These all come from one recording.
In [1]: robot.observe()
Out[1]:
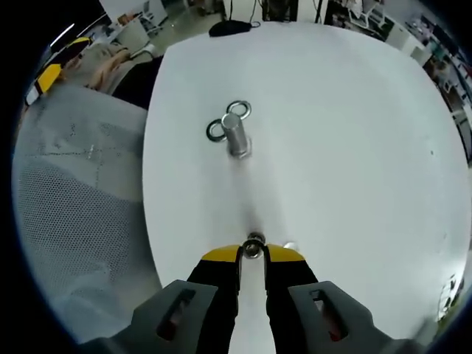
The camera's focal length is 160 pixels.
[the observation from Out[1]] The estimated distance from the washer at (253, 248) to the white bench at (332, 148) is 165mm.
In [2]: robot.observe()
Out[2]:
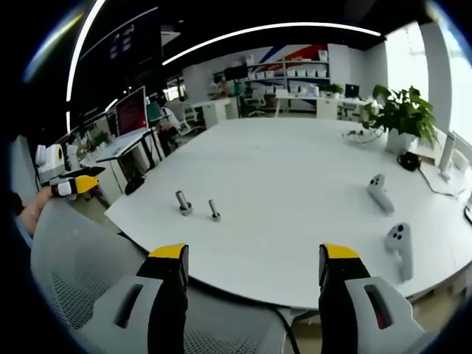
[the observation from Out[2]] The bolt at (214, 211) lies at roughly 346mm from the camera.
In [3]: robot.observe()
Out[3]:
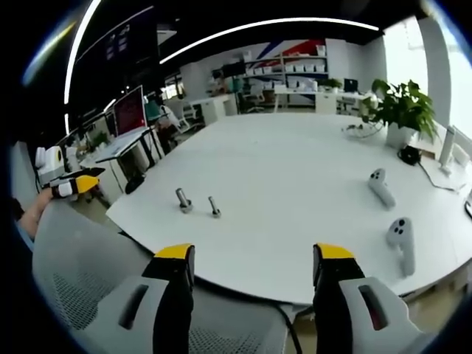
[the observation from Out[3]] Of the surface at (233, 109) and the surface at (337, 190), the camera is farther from the surface at (233, 109).
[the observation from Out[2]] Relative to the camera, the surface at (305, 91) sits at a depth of 2806mm.
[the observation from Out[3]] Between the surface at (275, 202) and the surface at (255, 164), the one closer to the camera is the surface at (275, 202).
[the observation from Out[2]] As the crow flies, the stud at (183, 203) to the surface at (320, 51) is 5803mm.
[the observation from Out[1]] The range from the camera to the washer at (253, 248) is 119mm.
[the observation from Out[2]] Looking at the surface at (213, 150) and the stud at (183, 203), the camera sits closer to the stud at (183, 203).
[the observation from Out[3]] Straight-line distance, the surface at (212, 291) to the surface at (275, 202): 246mm.
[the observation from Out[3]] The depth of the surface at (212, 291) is 215mm.
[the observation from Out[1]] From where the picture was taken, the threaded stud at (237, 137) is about 152mm away.
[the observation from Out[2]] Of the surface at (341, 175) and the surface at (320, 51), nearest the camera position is the surface at (341, 175).
